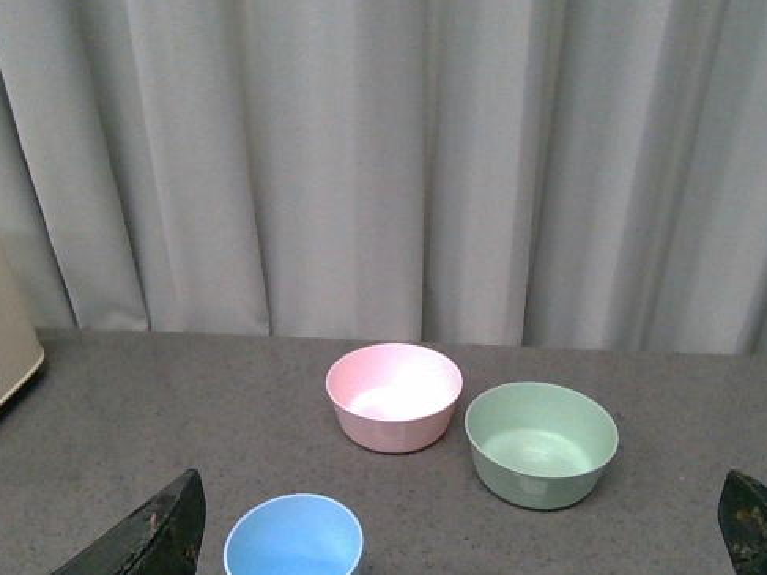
With respect to the fingers, the cup located at column 293, row 550 is located on the left.
Along the gripper's pointing direction, the cup located at column 293, row 550 lies ahead of the fingertips by 200 millimetres.
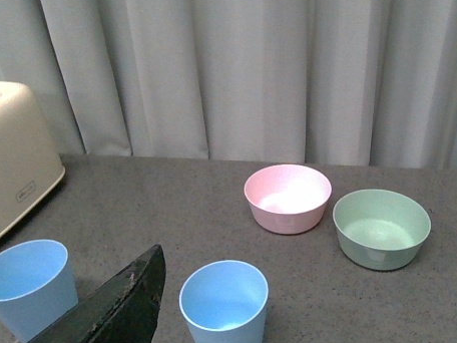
With respect to the fingers, the cup located at column 223, row 296 is located on the left.
Along the gripper's pointing direction, the cup located at column 223, row 296 lies ahead of the fingertips by 199 millimetres.
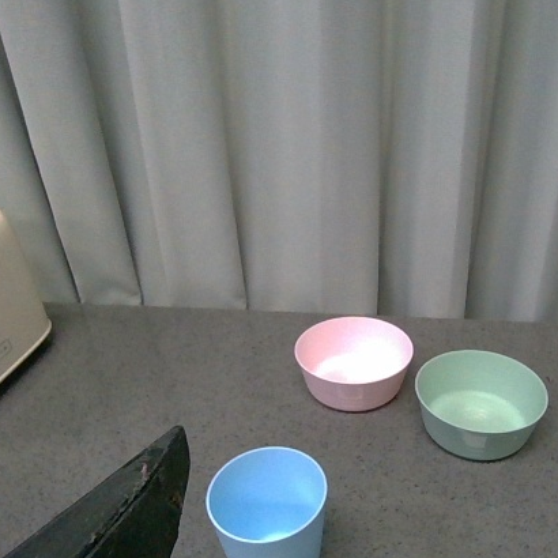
With respect to the fingers, the cup located at column 268, row 493 is located on the left.
Along the gripper's pointing direction, the cup located at column 268, row 493 lies ahead of the fingertips by 201 millimetres.
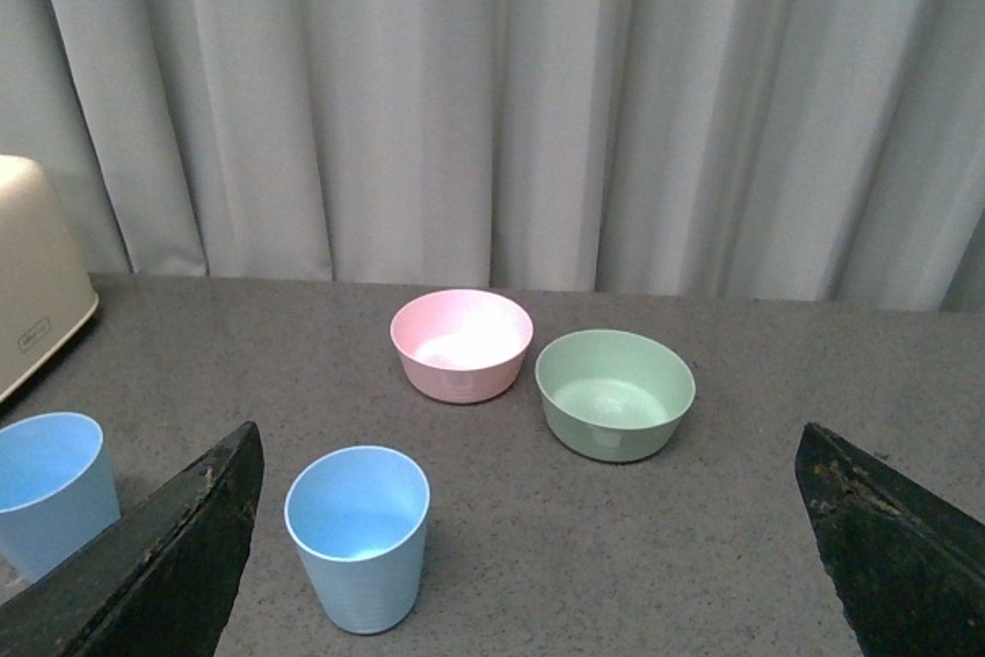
With respect to the fingers, the cup located at column 358, row 502 is located on the left.
Along the gripper's pointing direction, the cup located at column 358, row 502 lies ahead of the fingertips by 200 millimetres.
